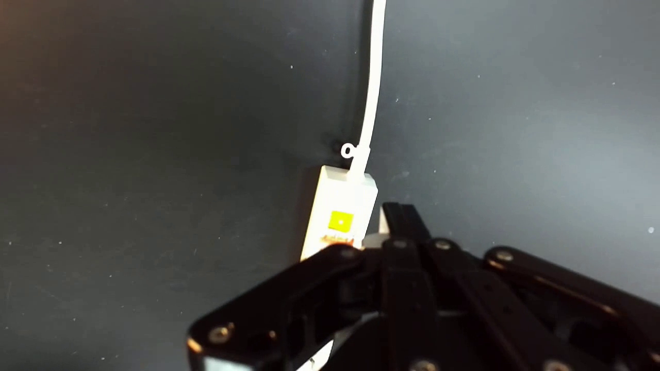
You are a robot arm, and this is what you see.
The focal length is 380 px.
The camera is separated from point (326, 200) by 341 millimeters.
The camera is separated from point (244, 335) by 85 millimeters.
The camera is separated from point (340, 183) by 334 millimeters.
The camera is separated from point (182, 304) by 413 millimeters.
